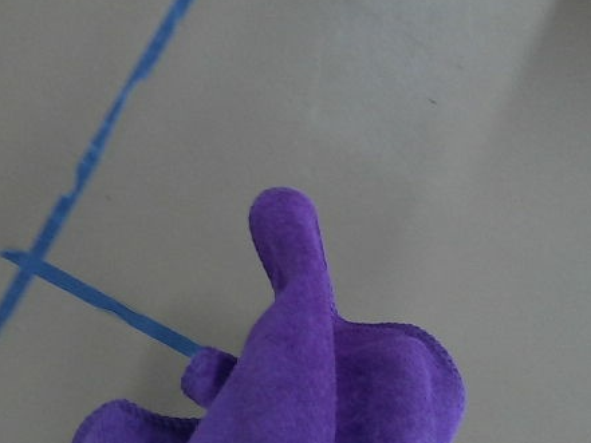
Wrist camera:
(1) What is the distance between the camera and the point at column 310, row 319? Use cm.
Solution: Around 15.6 cm.
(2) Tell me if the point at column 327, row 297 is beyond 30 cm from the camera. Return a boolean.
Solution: False
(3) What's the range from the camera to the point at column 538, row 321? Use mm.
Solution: Around 406 mm.
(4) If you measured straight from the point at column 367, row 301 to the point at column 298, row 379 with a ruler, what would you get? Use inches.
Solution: Around 10.0 in.
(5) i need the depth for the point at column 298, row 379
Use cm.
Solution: Around 14.5 cm.
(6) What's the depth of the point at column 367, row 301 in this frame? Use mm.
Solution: Around 394 mm.
